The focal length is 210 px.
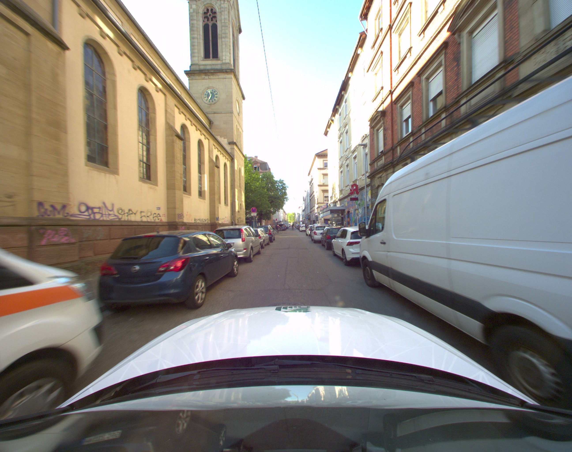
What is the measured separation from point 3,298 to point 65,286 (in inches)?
16.6

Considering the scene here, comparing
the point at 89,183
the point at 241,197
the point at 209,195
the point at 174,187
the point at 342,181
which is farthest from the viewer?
the point at 241,197

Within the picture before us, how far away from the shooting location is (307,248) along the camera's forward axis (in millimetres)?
13777

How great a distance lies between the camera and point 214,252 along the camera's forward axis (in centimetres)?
495

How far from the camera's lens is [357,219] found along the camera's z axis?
19.4m

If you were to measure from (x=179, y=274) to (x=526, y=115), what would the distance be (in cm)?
463

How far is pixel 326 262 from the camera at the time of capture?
8744 millimetres

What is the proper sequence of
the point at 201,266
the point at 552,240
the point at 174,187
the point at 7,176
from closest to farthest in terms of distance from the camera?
the point at 552,240 < the point at 201,266 < the point at 7,176 < the point at 174,187

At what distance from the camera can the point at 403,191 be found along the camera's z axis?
3.56 meters

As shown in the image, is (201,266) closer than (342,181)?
Yes

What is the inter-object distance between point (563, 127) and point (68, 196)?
9.14 m

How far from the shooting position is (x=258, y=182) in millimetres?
33195

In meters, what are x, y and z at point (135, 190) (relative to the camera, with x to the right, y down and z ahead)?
(-6.64, -1.47, 9.21)

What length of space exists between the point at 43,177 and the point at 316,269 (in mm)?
7766

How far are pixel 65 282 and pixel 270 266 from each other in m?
6.26

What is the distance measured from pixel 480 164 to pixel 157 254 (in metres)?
4.60

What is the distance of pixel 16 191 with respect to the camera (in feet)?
16.1

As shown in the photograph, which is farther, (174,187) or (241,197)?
(241,197)

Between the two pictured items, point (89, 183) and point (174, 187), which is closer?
point (89, 183)

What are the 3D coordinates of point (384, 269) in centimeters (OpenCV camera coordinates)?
(192, 90, 432)

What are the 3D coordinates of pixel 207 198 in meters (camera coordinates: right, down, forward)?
(-6.57, -2.04, 16.98)

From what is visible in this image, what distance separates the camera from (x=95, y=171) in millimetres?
7328

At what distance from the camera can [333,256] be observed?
10.2 m
